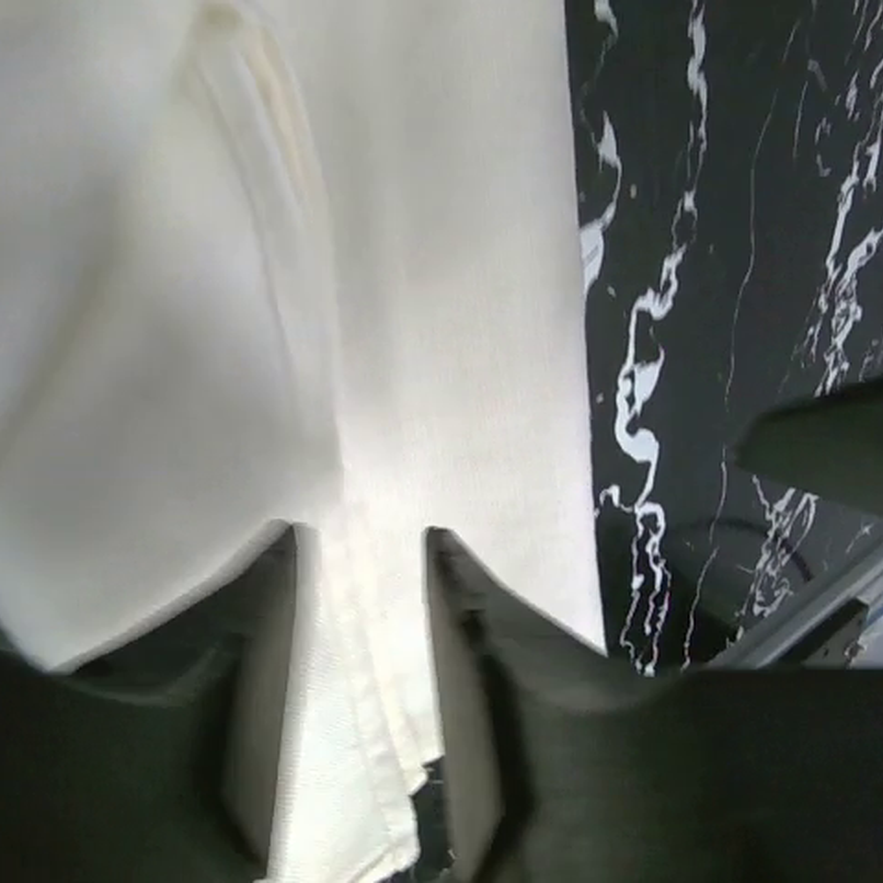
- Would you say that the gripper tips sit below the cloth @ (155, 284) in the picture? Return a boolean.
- True
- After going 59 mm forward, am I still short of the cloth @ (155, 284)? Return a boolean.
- False
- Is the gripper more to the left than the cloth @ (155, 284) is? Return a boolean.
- False
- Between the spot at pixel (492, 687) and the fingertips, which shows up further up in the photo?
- The fingertips
